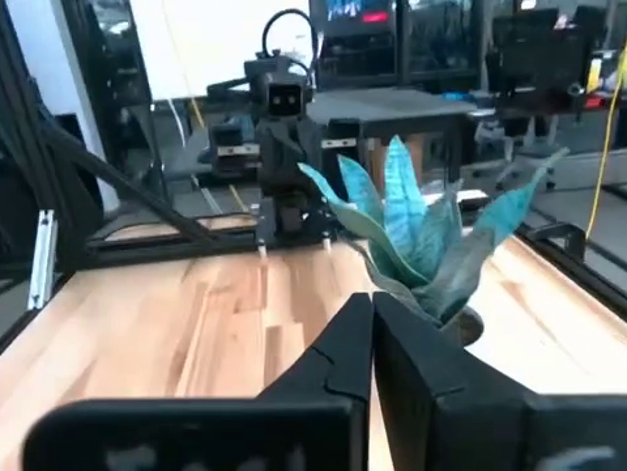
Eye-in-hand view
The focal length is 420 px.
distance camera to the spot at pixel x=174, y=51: 288 cm
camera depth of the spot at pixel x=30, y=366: 49 cm
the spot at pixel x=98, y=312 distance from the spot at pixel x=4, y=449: 22 cm
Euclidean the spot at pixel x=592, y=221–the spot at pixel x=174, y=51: 296 cm
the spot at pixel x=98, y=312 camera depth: 58 cm
